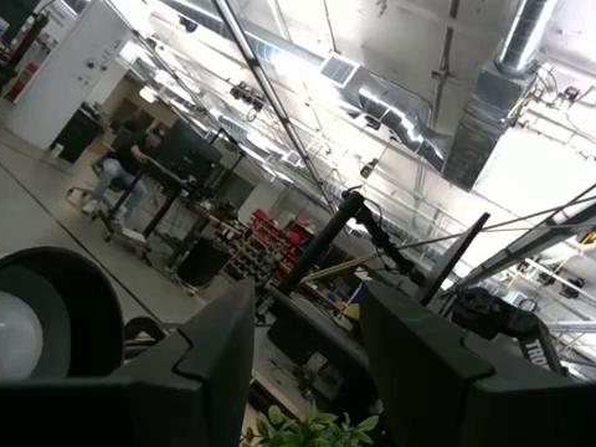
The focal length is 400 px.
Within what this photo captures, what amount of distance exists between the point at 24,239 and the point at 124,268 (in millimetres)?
871

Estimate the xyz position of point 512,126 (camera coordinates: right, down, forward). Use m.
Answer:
(1.585, -0.724, 3.081)

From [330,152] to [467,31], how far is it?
2429mm

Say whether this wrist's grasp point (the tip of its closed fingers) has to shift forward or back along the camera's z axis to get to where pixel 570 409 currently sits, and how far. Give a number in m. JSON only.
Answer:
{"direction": "back", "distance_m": 0.067}

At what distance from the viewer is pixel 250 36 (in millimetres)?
3862

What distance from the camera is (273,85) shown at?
4.728 metres

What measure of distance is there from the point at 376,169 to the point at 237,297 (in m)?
4.990

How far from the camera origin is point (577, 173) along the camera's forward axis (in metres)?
3.095

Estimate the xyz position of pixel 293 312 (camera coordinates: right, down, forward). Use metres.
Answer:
(-0.015, 0.255, 1.156)

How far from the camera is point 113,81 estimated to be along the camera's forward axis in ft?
16.112

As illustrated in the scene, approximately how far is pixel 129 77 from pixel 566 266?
5494 mm

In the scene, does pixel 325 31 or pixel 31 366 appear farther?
pixel 325 31

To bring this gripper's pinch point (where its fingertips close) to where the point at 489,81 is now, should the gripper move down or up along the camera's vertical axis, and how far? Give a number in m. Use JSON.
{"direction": "up", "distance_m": 0.906}

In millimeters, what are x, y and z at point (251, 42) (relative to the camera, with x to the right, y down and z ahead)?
(-465, -1775, 3936)

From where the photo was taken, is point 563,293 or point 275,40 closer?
point 275,40

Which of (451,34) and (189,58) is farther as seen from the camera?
(189,58)

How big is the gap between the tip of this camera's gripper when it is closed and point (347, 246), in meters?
3.972

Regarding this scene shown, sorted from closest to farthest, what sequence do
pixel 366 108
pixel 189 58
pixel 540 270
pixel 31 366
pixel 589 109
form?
pixel 31 366 → pixel 589 109 → pixel 366 108 → pixel 540 270 → pixel 189 58

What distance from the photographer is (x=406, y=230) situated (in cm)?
537.8

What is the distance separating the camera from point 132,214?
12.467ft

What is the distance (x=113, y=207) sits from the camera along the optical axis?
147.56 inches

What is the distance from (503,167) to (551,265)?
5.070 ft

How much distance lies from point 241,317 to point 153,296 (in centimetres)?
336.0

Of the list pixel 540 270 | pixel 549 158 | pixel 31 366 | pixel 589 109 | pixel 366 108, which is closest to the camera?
pixel 31 366

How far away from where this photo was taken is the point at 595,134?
2742 mm

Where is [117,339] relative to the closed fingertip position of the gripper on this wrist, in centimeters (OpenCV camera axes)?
(-11.9, 5.4, 13.9)

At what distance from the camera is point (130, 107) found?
195.38 inches
